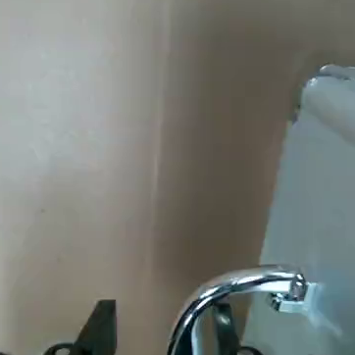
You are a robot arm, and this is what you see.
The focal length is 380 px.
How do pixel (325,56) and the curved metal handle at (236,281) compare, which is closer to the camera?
curved metal handle at (236,281)
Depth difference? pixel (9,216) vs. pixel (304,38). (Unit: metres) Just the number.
0.074
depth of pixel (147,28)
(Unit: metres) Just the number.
0.310
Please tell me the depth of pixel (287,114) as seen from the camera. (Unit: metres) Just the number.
0.328
